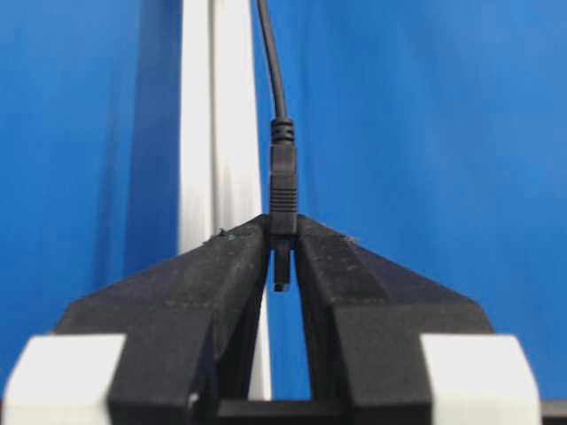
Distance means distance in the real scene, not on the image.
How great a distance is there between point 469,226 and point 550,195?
4.6cm

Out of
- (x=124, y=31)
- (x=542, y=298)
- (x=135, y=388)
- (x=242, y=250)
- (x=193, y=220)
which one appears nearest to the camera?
(x=135, y=388)

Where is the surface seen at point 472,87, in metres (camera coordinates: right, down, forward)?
(0.101, -0.061, 0.285)

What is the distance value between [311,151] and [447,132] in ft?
0.224

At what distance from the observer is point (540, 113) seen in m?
0.282

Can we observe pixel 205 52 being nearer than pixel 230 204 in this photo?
No

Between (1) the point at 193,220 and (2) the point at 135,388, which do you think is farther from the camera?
(1) the point at 193,220

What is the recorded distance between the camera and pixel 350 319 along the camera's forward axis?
0.072 meters

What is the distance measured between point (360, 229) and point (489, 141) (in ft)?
0.278

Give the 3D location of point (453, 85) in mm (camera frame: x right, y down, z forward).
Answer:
(91, -62, 284)

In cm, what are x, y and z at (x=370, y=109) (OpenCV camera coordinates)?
(4.7, -4.7, 26.9)

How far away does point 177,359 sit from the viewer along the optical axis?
0.214ft

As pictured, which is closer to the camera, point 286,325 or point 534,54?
point 286,325

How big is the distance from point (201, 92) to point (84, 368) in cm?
18.0

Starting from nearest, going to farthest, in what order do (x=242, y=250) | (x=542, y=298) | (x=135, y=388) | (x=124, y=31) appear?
(x=135, y=388)
(x=242, y=250)
(x=542, y=298)
(x=124, y=31)

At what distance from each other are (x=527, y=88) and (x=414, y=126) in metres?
0.072

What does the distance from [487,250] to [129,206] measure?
15.1 cm

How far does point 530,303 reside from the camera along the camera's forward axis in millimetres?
230

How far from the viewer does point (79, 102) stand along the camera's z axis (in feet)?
0.834

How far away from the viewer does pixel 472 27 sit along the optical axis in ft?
1.009

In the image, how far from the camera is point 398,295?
0.259 feet

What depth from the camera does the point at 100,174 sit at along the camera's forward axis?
237 millimetres

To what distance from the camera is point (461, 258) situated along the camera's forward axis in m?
0.237
